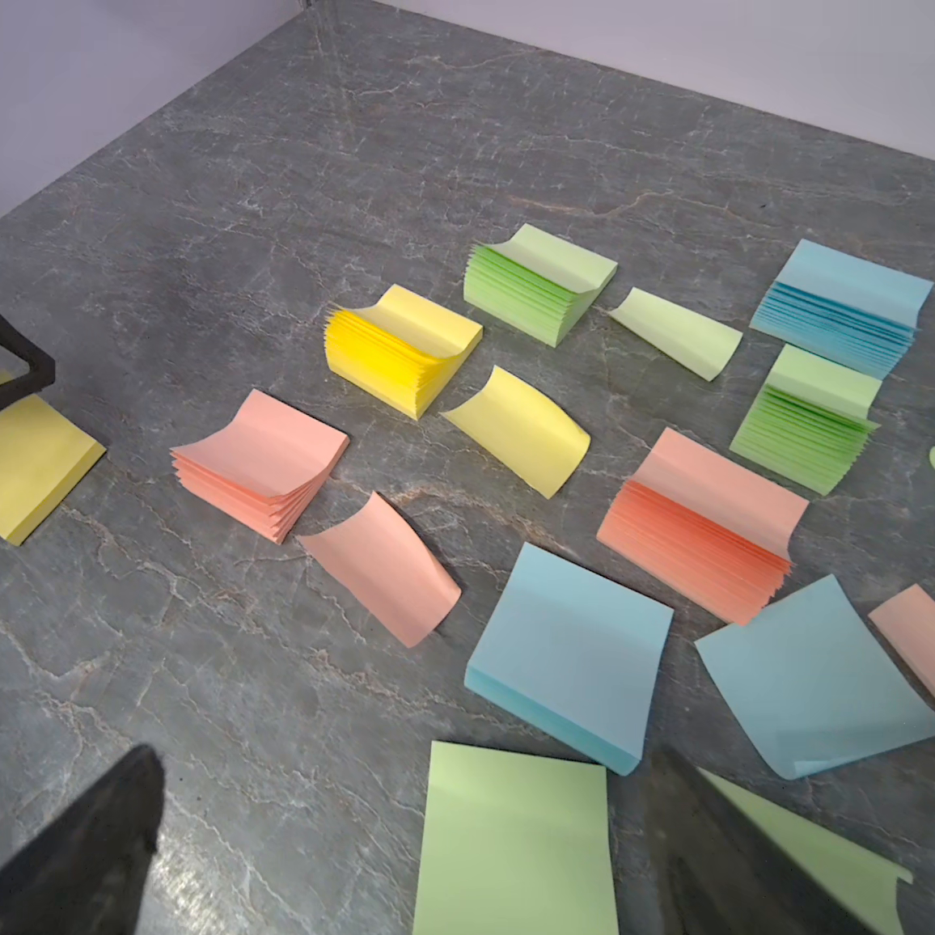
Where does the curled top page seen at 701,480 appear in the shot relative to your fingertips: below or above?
Above
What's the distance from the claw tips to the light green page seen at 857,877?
0.244 metres
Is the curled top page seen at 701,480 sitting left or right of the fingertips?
Right
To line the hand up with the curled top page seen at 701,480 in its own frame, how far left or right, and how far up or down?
Right 0.165 metres, down 0.048 metres
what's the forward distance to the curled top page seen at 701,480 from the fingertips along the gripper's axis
0.203 metres
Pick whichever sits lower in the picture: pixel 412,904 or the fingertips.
Pixel 412,904
